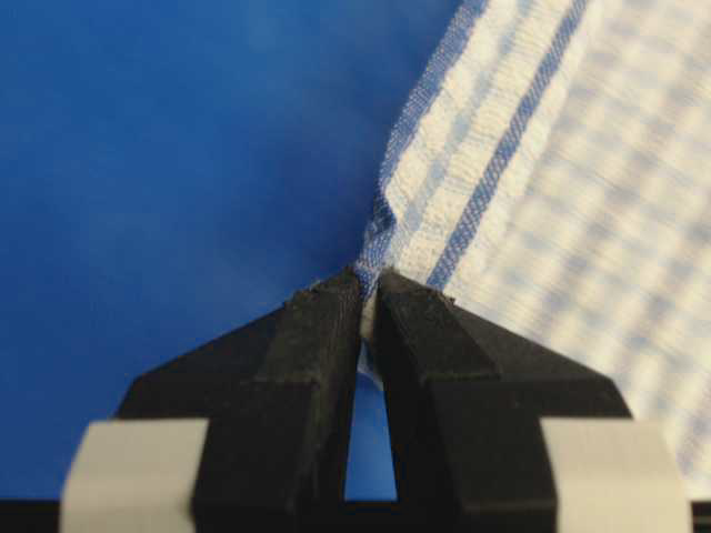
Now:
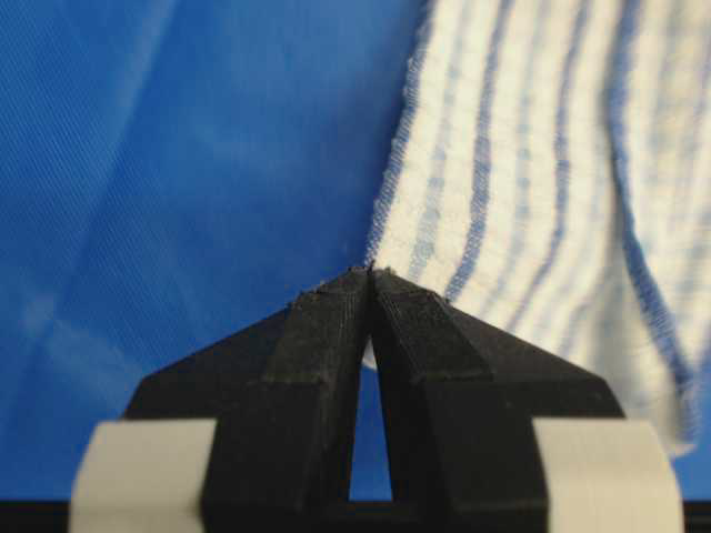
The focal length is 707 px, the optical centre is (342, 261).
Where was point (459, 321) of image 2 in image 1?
on the gripper
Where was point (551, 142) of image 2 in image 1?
out of view
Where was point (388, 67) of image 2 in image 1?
out of view
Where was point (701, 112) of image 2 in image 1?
out of view
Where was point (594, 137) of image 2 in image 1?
out of view
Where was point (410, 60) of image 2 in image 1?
out of view
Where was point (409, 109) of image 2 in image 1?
out of view
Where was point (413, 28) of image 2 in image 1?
out of view
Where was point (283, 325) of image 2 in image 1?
on the gripper
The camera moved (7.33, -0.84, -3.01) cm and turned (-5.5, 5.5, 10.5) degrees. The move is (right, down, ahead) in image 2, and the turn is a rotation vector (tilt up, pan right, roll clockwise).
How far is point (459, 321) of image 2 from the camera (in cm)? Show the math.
Same point in image 1: it moves with the camera, so can't triangulate
Estimated depth ≈ 11.0 cm
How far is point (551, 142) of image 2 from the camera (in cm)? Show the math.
Same point in image 1: out of view, so can't triangulate
Estimated depth ≈ 24.7 cm
